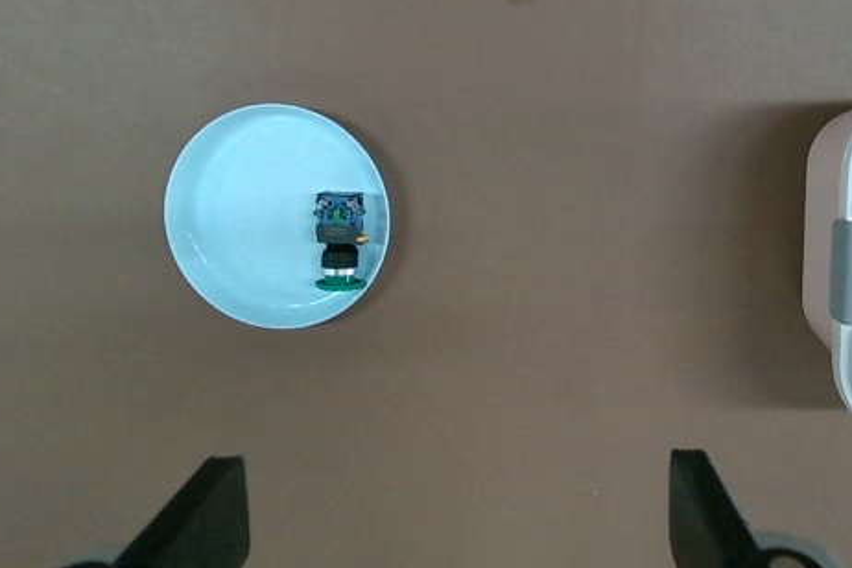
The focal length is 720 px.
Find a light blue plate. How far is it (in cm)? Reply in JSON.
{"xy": [246, 185], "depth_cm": 59.1}
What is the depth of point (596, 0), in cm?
56.4
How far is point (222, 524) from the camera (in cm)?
13.6
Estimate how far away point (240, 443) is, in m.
0.62
